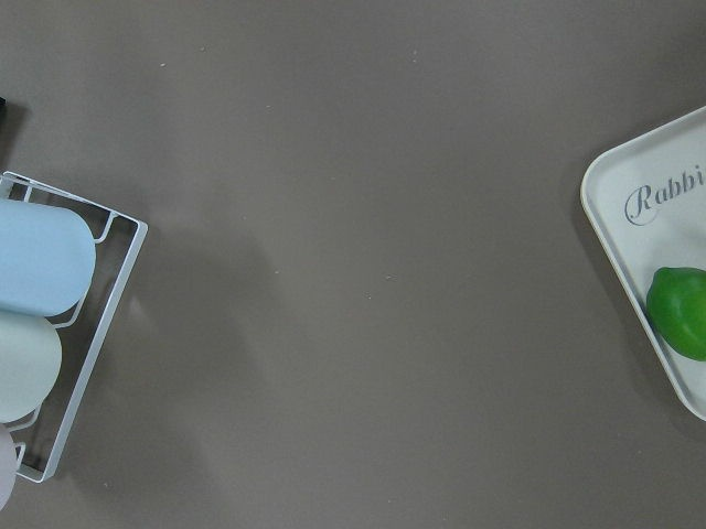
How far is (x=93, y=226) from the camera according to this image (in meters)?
0.43

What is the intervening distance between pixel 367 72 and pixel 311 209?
121 mm

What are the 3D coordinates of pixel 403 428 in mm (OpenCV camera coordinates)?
(38, 125, 398)

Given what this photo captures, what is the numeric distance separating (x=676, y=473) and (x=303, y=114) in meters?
0.40

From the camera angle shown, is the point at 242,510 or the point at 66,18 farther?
the point at 66,18

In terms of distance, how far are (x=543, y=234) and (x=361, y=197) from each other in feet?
0.47

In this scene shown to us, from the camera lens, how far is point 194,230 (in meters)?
0.42

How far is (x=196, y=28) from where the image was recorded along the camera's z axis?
0.43 metres

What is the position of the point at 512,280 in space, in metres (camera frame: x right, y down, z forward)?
(0.123, 0.010, 0.398)

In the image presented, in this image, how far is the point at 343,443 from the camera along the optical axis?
40.1cm

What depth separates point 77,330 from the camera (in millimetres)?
426

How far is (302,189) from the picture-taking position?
417 mm

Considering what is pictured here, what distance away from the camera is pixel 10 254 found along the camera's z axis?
301 millimetres

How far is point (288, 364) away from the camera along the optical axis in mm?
409

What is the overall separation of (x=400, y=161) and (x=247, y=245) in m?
0.14

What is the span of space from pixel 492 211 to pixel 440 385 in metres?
0.14

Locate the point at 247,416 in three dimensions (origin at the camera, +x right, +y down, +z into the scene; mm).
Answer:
(-84, 118, 409)

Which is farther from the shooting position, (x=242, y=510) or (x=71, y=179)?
(x=71, y=179)

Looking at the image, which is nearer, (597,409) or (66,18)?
(597,409)

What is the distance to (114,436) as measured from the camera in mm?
418

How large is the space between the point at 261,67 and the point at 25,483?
396 millimetres
